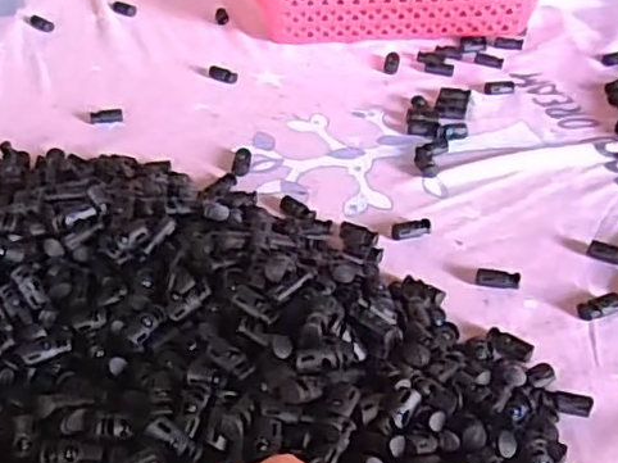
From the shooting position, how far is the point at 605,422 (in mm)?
418

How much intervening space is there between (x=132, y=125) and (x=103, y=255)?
23.2cm

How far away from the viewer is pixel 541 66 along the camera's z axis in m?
0.754

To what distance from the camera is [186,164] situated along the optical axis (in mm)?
596

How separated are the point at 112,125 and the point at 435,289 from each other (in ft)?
1.034

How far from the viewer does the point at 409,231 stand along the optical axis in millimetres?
538

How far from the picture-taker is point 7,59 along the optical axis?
0.730 m

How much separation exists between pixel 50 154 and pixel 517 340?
0.357 meters

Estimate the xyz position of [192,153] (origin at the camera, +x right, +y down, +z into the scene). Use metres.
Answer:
(-0.093, -0.062, 0.608)

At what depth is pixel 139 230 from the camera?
0.437 m

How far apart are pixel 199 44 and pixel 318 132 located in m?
0.200

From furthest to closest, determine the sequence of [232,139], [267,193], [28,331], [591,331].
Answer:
[232,139], [267,193], [591,331], [28,331]

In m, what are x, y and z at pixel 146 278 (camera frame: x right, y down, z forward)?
(-0.091, 0.027, 0.422)

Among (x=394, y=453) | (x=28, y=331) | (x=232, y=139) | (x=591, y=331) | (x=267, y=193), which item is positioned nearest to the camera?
(x=394, y=453)

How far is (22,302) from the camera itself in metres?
0.419

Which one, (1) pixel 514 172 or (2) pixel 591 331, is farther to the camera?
(1) pixel 514 172

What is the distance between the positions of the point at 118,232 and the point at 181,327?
7.4 cm

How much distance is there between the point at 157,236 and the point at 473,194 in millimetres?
257

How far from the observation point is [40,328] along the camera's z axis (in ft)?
1.351

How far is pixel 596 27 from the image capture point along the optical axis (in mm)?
825

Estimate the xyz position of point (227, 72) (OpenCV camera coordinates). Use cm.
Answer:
(-7.8, -15.0, 72.4)

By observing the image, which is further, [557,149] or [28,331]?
[557,149]
